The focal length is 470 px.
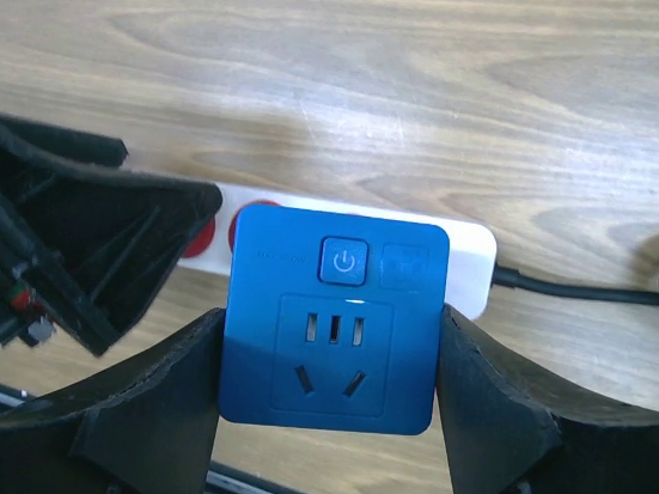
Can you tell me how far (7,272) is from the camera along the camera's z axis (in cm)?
16.1

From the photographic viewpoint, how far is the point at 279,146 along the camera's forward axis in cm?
26.0

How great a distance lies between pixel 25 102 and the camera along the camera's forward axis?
0.985 ft

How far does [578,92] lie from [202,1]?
0.667 feet

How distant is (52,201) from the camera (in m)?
0.150

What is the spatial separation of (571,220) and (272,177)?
0.511ft

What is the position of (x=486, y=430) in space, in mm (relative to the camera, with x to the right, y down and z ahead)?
(31, 36, 90)

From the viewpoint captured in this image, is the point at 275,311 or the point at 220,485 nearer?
the point at 275,311

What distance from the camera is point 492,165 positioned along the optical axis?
233 millimetres

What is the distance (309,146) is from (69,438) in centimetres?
21.0

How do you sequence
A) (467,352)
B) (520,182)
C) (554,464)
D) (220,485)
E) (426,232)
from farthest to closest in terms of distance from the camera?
(220,485) > (520,182) > (426,232) > (467,352) > (554,464)

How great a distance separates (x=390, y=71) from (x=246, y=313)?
0.169 metres

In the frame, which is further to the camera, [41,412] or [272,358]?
[272,358]

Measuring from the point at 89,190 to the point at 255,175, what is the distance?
11.4 cm

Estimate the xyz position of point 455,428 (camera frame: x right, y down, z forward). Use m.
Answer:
(0.031, 0.045, 0.115)

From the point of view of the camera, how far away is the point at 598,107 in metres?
0.218

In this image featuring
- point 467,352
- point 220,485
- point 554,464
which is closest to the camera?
point 554,464

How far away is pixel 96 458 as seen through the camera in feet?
0.226

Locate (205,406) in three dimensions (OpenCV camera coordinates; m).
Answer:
(-0.031, 0.040, 0.119)

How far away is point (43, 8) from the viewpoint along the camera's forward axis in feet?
0.956

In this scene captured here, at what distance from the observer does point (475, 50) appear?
0.756ft

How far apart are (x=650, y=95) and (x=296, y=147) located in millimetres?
173

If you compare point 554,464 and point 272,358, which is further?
point 272,358
